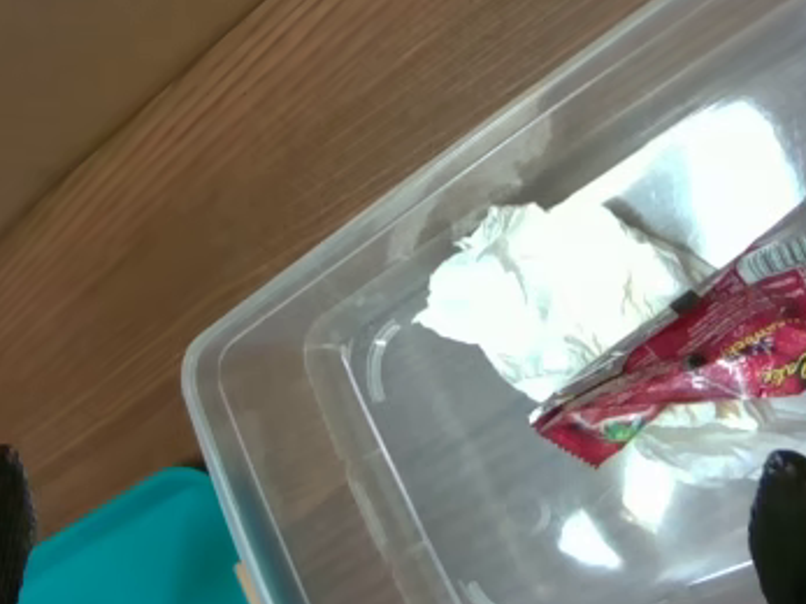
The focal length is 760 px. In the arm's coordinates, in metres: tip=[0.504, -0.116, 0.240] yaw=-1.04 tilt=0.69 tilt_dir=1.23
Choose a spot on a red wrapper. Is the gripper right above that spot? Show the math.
Red wrapper: pixel (804, 324)
Spot straight below the gripper: (645, 350)
Offset right in the picture ≈ 0.049 m
Offset up in the picture ≈ 0.011 m
Picture right, in the arm's axes = (cos(yaw), sin(yaw)) = (cos(-1.04), sin(-1.04)) = (0.506, -0.862)
Picture up, in the arm's axes = (-sin(yaw), cos(yaw)) = (0.862, 0.506)
Move = offset right · picture right + offset up · picture up = 0.049 · (0.506, -0.862) + 0.011 · (0.862, 0.506) = (0.034, -0.037) m
New position = tip + move = (0.504, -0.116) + (0.034, -0.037) = (0.538, -0.153) m
Distance to move = √(0.034² + (-0.037)²) = 0.050 m
Lined up (within 0.02 m)? 0.050 ≥ 0.02, so no
